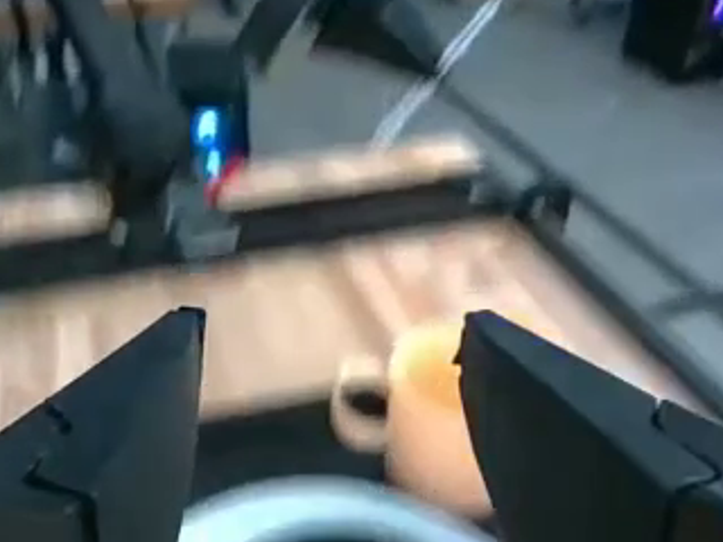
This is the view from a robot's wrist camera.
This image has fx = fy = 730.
Which is at less depth: the surface at <631, 127> or the surface at <373, 475>?
Answer: surface at <373, 475>
I need to know if the surface at <509, 382> is closer than 4 centimeters to the camera.
Answer: No.
Determine the distance from the surface at <163, 493> to the surface at <509, 382>. [centimeters] Digits only.
Answer: 4.3
does the surface at <362, 391> sit closer to the lens than the surface at <163, 493> does
Answer: No.
